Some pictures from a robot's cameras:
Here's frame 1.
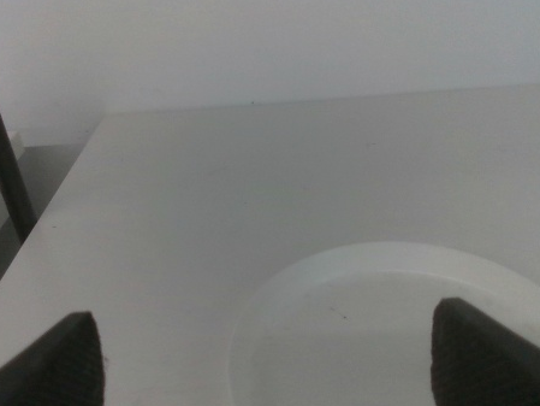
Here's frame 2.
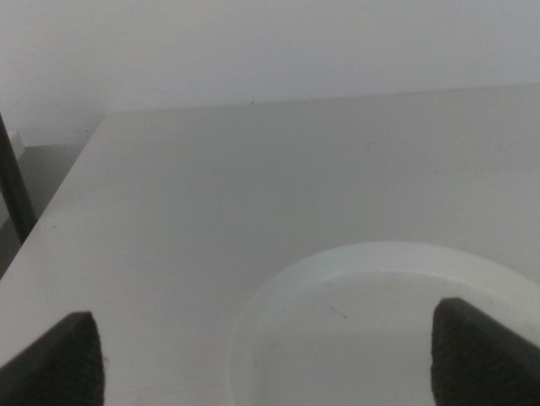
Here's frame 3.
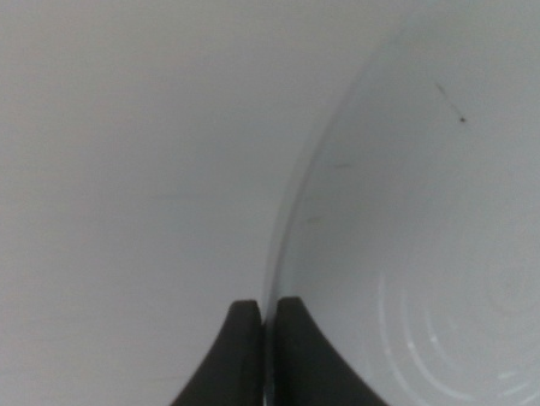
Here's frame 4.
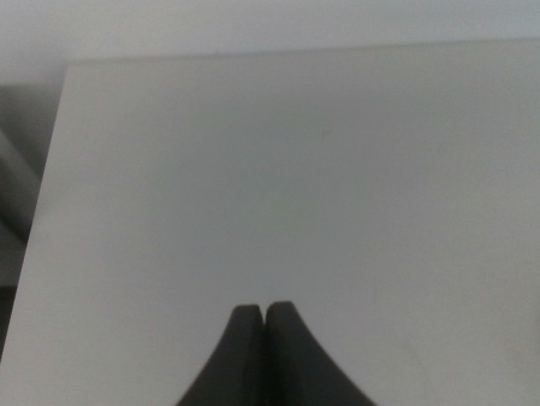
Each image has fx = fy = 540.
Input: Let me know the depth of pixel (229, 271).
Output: 48.7 cm
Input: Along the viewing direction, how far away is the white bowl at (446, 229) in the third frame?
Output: 14.6 cm
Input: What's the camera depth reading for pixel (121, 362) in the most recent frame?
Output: 44.9 cm
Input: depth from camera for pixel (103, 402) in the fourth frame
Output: 43.5 cm
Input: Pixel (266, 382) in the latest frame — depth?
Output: 9.9 cm
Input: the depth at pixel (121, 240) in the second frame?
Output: 41.2 cm
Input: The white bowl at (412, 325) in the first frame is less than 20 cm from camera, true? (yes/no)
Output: no
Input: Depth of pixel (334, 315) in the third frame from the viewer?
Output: 14.1 cm
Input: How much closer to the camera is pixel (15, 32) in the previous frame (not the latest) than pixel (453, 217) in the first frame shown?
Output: 21.7 cm
